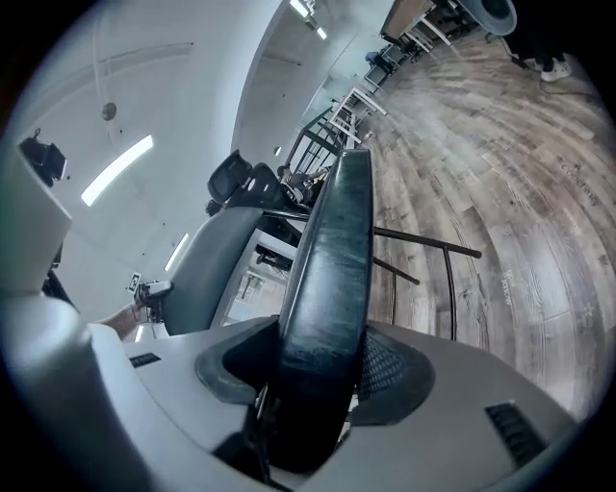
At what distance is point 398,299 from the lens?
0.635 m

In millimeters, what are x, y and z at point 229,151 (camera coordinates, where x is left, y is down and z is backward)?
(1669, -1945, -2425)

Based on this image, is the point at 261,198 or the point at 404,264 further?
the point at 261,198

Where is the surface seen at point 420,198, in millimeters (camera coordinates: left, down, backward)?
(-668, -295, -747)

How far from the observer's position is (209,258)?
19.47 inches

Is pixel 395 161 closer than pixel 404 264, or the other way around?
pixel 404 264

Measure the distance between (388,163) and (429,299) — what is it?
129.9 centimetres

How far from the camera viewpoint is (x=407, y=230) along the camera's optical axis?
2.496 ft

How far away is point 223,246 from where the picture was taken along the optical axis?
527 mm

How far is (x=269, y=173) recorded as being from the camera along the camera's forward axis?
955 millimetres

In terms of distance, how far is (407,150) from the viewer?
1014 mm

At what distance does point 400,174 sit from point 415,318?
105.7 cm

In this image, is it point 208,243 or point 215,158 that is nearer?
point 208,243

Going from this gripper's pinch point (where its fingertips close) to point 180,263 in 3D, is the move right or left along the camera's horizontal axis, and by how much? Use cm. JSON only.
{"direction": "left", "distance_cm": 49.2}

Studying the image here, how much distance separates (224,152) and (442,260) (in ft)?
12.082

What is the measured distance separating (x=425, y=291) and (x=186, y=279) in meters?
0.976

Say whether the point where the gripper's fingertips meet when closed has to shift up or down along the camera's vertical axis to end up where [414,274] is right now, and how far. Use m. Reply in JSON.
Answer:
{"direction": "down", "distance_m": 0.084}

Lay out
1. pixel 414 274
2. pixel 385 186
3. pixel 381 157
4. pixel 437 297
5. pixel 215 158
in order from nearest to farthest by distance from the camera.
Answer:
pixel 437 297 < pixel 414 274 < pixel 385 186 < pixel 381 157 < pixel 215 158

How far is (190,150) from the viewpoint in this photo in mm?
2405

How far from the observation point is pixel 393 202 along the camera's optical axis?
3.183 feet

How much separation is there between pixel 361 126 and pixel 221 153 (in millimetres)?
3353

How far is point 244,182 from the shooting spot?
0.787 m

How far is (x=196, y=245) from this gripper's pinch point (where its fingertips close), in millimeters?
593

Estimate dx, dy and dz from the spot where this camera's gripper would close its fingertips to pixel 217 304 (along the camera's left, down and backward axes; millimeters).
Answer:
(354, 169, -371)

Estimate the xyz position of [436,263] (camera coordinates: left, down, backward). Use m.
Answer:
(-0.562, 0.079, -0.532)

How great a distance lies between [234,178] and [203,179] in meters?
3.697

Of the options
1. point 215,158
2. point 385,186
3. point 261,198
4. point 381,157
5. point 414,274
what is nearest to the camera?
point 414,274
